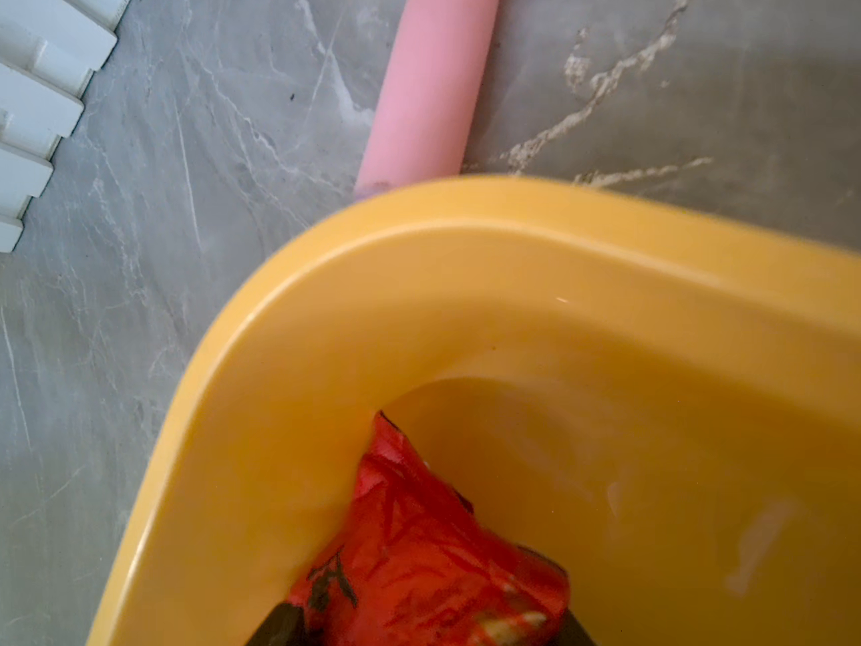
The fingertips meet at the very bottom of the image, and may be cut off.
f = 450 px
**Question:** Give me the fingertip distance to the red sachet at (431, 606). [inches] Use a full sentence.
**Answer:** The Euclidean distance from the gripper fingertips to the red sachet at (431, 606) is 0.8 in.

